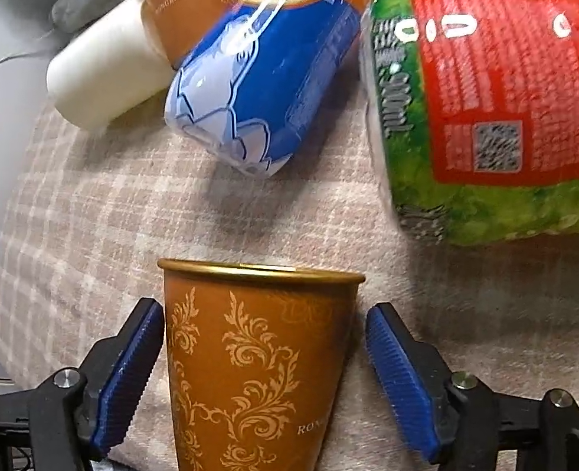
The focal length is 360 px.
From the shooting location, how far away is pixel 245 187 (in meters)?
0.19

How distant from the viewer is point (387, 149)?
0.263 feet

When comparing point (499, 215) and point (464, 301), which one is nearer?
point (499, 215)

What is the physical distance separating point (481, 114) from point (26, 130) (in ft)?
1.85

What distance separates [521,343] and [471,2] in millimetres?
114

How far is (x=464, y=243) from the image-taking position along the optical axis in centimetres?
9.5

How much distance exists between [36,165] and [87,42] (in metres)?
0.21

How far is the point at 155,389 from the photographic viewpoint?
7.18 inches

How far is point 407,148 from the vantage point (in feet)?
0.25

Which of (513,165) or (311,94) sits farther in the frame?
(311,94)

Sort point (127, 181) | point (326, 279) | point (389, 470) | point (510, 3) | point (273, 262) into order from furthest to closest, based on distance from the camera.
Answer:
point (127, 181), point (273, 262), point (389, 470), point (326, 279), point (510, 3)

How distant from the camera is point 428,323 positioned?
0.13m

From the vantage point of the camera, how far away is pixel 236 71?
0.422 ft

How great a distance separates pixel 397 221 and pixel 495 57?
50mm

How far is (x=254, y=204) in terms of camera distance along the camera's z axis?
18.4 cm

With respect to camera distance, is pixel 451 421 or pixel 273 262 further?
pixel 273 262

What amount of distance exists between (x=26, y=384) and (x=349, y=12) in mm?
384

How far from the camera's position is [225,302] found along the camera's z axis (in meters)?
0.10

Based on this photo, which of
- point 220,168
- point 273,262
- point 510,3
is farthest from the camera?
point 220,168

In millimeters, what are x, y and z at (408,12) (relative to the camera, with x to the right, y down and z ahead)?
(30, -53, 72)

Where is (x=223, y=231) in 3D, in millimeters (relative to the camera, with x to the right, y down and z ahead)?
(-34, -2, 188)

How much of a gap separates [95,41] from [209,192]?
0.13 metres

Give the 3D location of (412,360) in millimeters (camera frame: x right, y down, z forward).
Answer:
(32, 32, 87)
